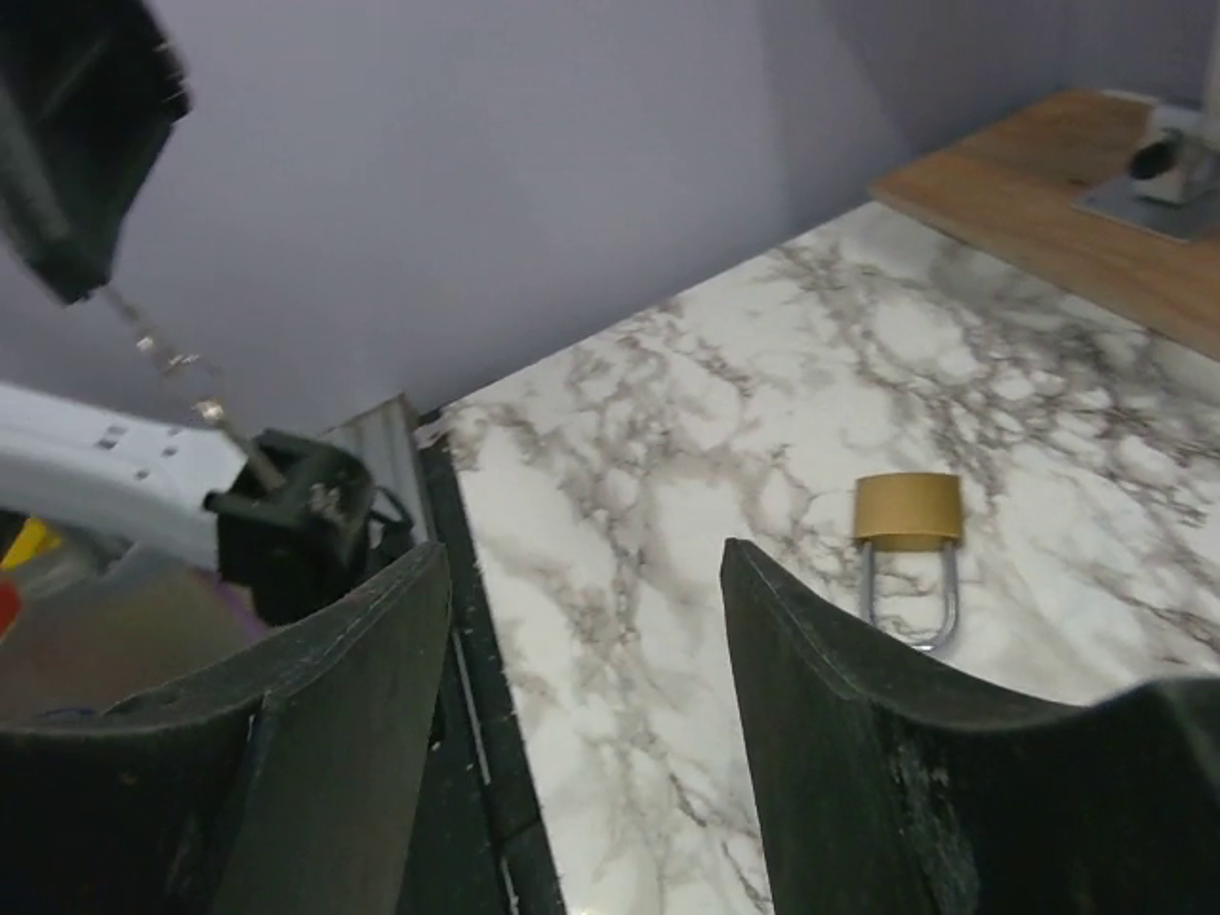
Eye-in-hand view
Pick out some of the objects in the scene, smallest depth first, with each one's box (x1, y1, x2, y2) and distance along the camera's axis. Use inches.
- brass padlock: [854, 473, 965, 652], 16.1 in
- wooden board: [871, 92, 1220, 358], 24.1 in

